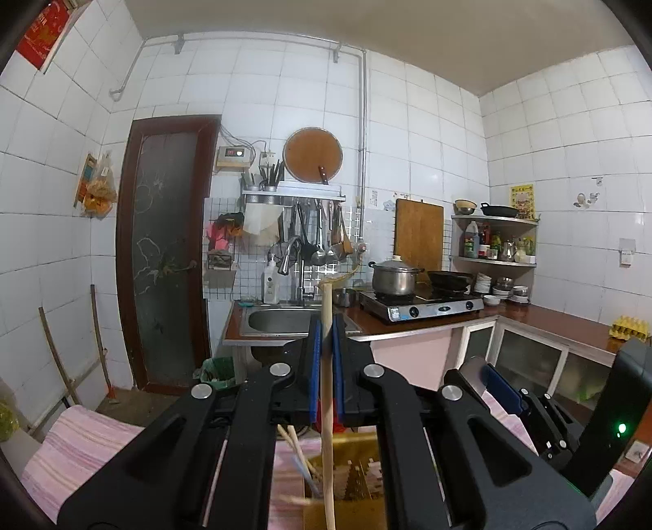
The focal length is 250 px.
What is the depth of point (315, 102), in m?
1.445
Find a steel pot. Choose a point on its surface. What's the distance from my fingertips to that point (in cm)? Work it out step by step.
Where the fingertips would meet: at (325, 325), depth ≈ 13.1 cm
Steel pot: at (395, 278), depth ≈ 124.5 cm
Forward = object depth - fingertip depth = 124.5 - 13.1 = 111.4 cm
Right of the fingertips ≈ 35.1 cm
Down from the fingertips ≈ 5.9 cm
Distance = √(forward² + right² + down²) = √(111.4² + 35.1² + 5.9²) = 116.9 cm
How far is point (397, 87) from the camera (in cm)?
160.0
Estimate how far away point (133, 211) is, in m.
1.221
